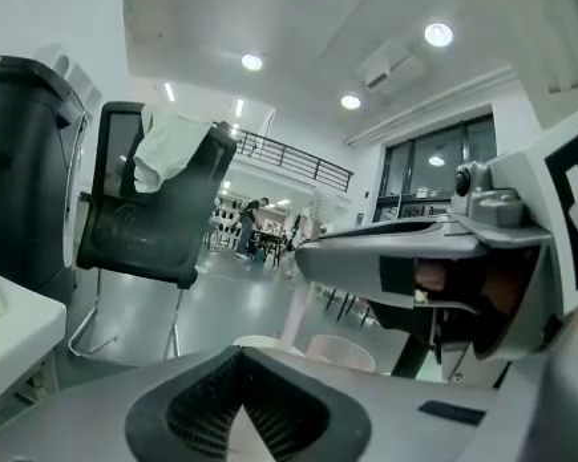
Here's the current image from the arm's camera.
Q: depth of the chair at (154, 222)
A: 63.8 cm
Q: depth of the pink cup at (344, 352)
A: 23.8 cm
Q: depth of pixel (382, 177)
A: 619.9 cm
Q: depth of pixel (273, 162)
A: 613.7 cm
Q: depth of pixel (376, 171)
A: 612.2 cm
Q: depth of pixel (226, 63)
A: 451.7 cm
